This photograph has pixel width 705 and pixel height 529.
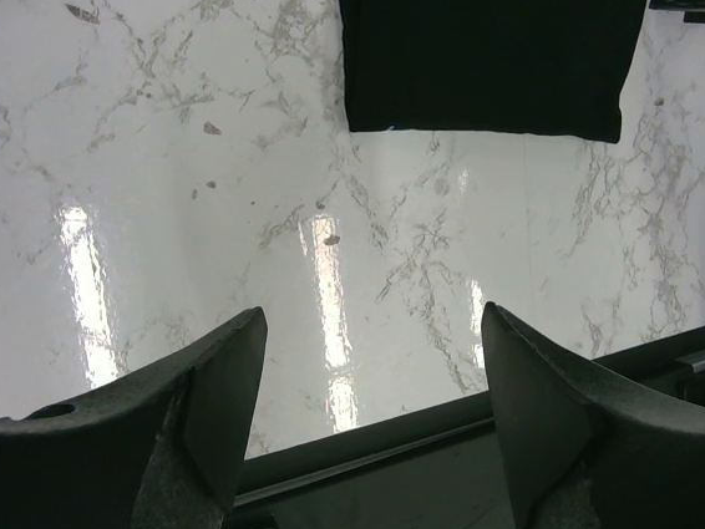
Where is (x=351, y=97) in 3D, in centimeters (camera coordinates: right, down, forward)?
(0.0, -11.1, 32.4)

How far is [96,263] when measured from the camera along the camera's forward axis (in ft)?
0.945

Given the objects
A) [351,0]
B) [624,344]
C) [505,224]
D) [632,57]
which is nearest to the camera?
[351,0]

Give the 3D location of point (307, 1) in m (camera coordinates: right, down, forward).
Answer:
(-0.029, -0.170, 0.313)

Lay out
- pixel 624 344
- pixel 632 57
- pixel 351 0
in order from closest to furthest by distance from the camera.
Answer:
pixel 351 0 < pixel 632 57 < pixel 624 344

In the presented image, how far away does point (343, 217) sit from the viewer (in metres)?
0.337

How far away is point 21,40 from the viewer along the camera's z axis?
26.4 cm

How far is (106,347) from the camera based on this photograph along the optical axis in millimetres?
294

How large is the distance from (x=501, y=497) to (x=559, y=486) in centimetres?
36.9

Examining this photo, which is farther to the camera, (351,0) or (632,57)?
(632,57)

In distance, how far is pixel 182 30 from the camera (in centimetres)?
29.0

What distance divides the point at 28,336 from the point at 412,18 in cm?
31.0

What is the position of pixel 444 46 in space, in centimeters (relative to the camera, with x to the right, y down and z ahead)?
(6.5, -15.5, 34.0)

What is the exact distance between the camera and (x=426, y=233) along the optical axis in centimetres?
36.1

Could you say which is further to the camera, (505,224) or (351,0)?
(505,224)

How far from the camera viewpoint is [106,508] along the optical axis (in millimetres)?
66

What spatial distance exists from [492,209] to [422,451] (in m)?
0.197

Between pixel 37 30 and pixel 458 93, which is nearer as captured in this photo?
pixel 37 30

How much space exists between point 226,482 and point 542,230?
35.1cm

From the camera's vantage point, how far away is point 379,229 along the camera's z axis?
0.348m

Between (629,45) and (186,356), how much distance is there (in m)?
0.463

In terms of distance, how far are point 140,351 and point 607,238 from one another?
0.387 metres

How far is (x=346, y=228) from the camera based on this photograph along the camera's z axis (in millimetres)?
339
